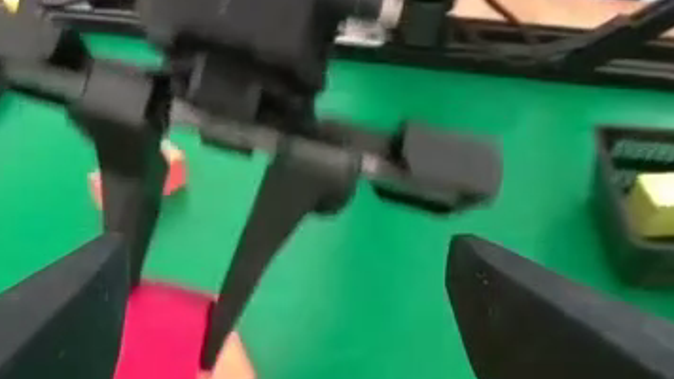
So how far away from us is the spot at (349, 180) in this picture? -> 0.205 m
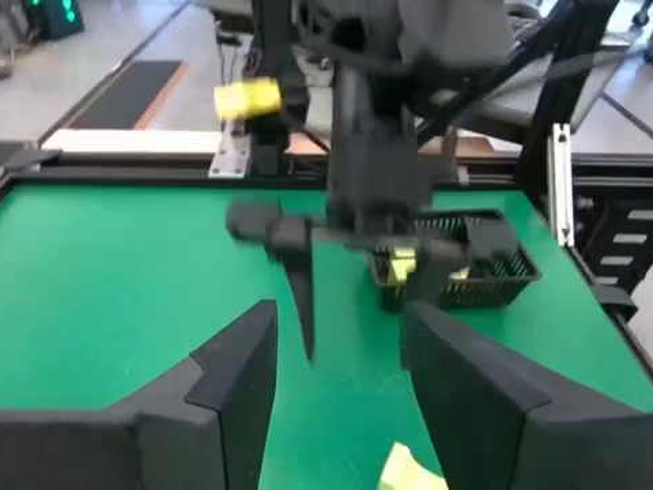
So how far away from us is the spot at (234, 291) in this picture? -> 0.462 m
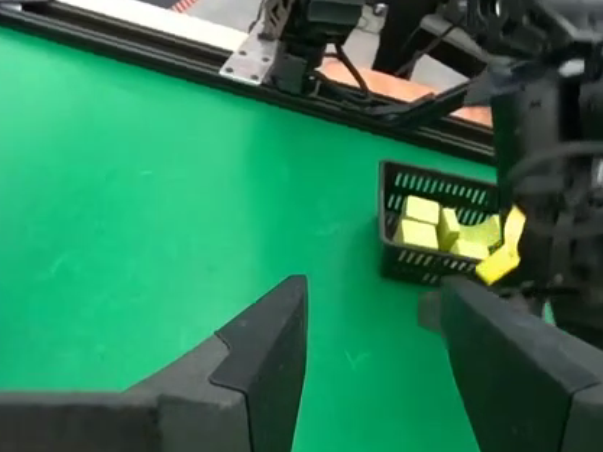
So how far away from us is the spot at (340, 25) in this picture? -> 0.481 m
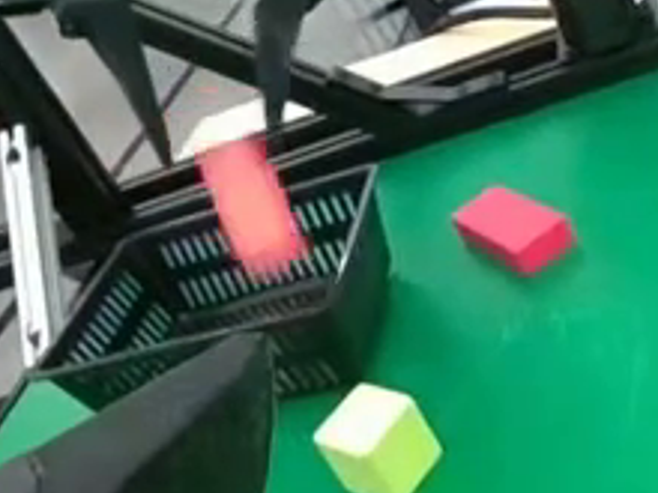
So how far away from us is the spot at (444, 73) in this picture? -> 0.618 m
